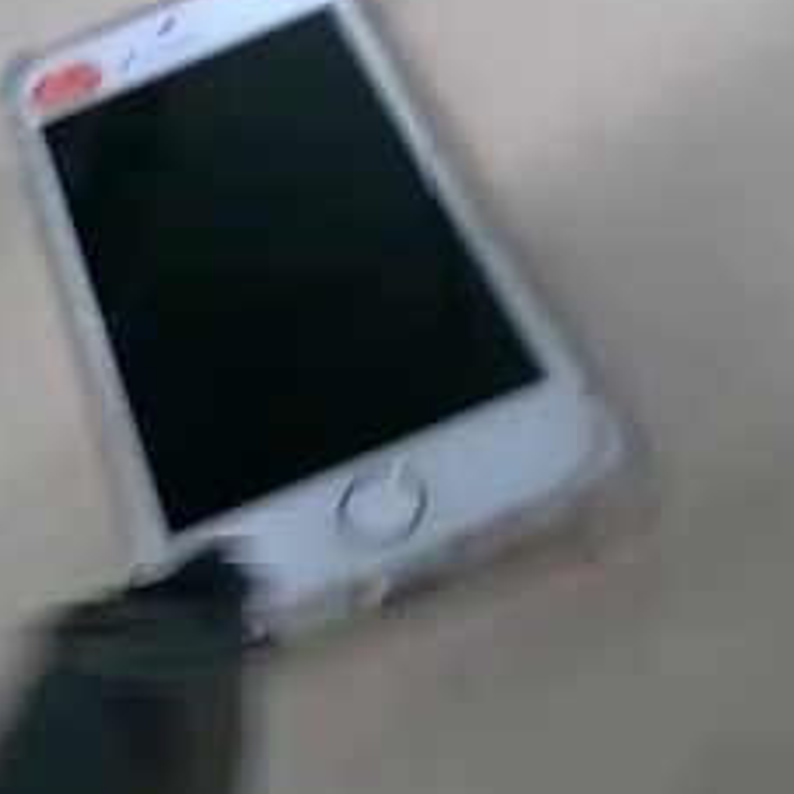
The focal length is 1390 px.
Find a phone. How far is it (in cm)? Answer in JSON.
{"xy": [341, 393], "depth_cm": 17.6}
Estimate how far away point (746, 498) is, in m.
0.16
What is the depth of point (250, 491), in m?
0.17
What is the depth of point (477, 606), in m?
0.16
